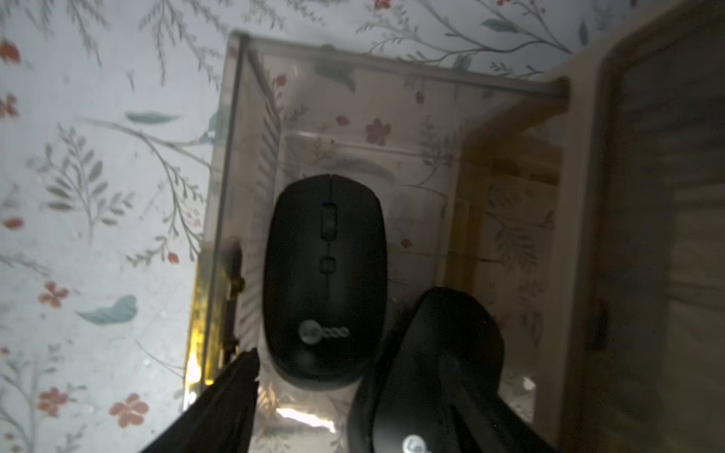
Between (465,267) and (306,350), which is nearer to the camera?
(306,350)

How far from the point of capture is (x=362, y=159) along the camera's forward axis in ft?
0.520

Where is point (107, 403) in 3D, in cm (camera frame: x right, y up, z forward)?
(-12.7, -8.8, 13.2)

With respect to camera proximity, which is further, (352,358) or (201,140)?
(201,140)

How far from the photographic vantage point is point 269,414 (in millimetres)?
145

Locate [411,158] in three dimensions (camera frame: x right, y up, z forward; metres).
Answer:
(0.039, 0.039, 0.164)

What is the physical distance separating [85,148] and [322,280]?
5.59 inches

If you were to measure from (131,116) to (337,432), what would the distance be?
0.203 m

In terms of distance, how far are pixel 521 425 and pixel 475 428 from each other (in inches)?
0.59

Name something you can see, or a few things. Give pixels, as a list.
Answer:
- clear drawer [235,157]

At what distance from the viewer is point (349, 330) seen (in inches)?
4.51

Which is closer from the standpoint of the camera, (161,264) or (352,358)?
(352,358)

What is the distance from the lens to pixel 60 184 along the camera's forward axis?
0.430 feet

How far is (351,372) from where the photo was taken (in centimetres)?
11.5

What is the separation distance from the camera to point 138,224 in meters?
0.137

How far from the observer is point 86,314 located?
13.1 cm

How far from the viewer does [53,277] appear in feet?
0.424
